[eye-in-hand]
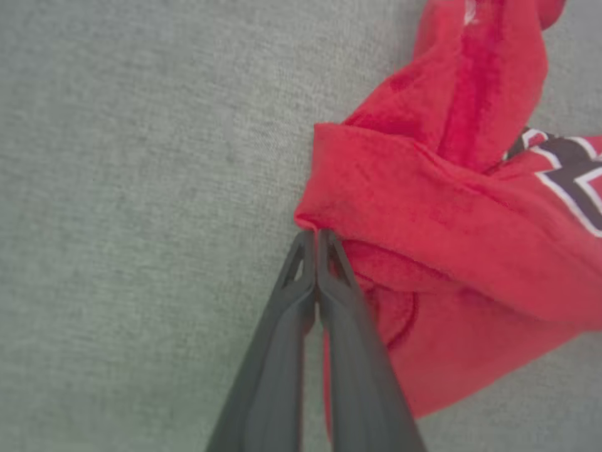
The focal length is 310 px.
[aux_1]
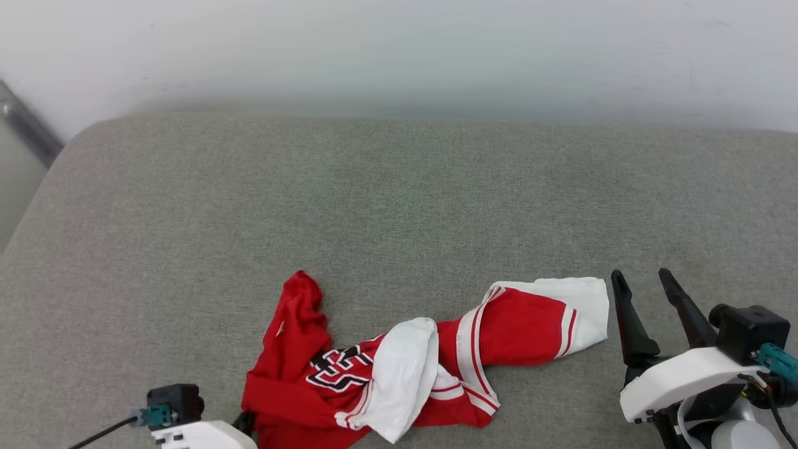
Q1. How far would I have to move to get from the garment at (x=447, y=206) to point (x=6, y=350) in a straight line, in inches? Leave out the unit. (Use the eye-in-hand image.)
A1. 6.0

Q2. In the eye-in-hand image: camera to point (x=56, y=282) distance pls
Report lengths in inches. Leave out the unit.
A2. 4.3

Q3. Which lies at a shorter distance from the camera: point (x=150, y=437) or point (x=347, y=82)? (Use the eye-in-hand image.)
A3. point (x=150, y=437)

